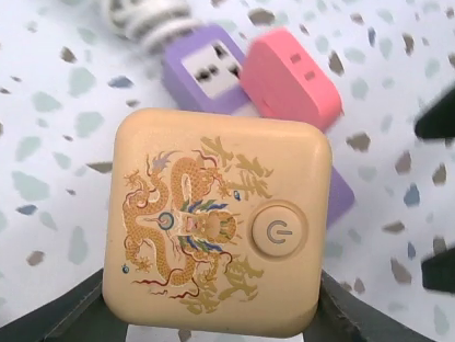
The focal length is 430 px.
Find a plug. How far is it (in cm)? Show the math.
Pixel: (282, 80)
Edge pixels: (252, 43), (324, 130)
Size in the image = sqrt((324 - 252)^2 + (130 - 43)^2) = 113 px
Real size: about 6.5 cm
Depth = focal length * real size / size in the image = 430 * 6.5 / 113 = 24.7 cm
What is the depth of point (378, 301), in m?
0.292
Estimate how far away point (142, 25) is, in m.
0.283
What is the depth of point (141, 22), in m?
0.280
